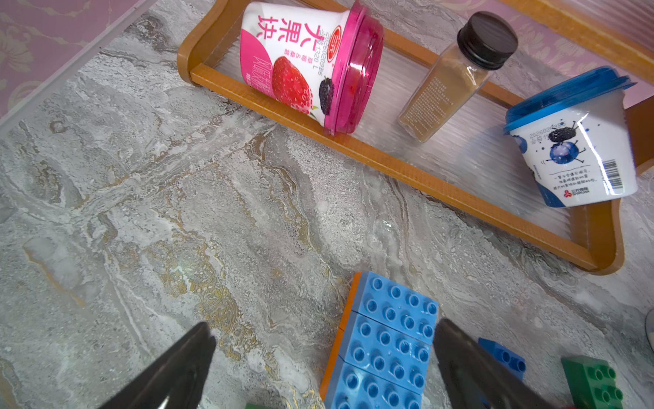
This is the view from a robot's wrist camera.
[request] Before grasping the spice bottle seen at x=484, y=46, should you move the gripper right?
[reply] yes
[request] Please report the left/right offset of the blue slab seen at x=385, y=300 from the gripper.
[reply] right by 4.8 cm
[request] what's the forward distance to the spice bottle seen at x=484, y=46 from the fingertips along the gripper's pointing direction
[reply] around 13.6 cm
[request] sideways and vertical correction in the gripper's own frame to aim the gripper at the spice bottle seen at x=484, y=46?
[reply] right by 11.8 cm / up by 10.7 cm
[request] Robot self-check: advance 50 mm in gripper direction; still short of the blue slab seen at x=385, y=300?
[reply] yes
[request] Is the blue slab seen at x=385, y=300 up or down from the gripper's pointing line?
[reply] down
